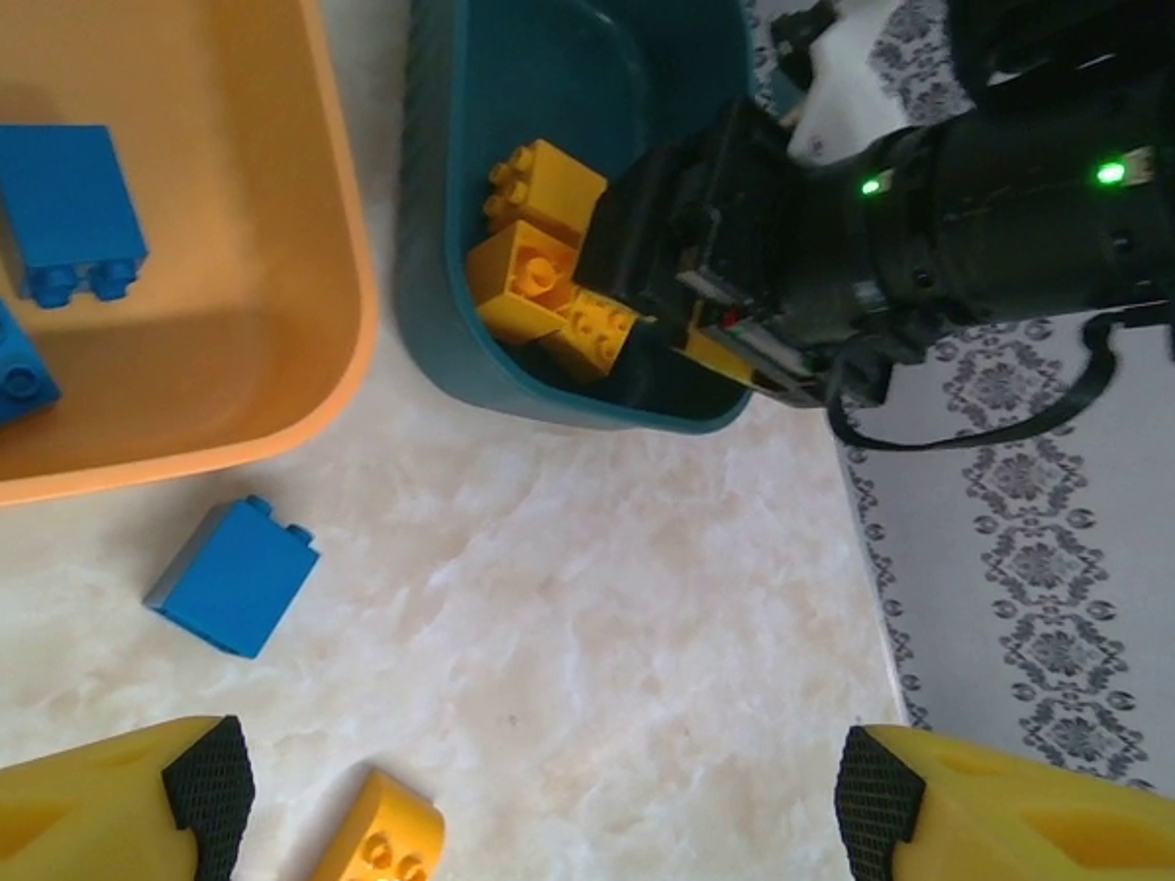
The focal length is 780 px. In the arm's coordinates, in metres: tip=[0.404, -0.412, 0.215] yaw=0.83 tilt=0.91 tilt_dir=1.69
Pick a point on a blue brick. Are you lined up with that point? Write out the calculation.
Blue brick: pixel (232, 575)
Where the gripper would land if lowered vertically: (149, 673)
Error right in the image ≈ 0.013 m
Error up in the image ≈ 0.029 m
Image right, in the arm's axes = (cos(yaw), sin(yaw)) = (cos(0.83), sin(0.83)) = (0.675, 0.738)
Image up, in the arm's axes = (-sin(yaw), cos(yaw)) = (-0.738, 0.675)
Move = error right × image right + error up × image up = 0.013 × (0.675, 0.738) + 0.029 × (-0.738, 0.675) = (-0.013, 0.029) m
Goal = tip + move = (0.404, -0.412) + (-0.013, 0.029) = (0.391, -0.383) m
Distance to move = √((-0.013)² + 0.029²) = 0.032 m
Lined up (within 0.02 m)? 0.032 ≥ 0.02, so no
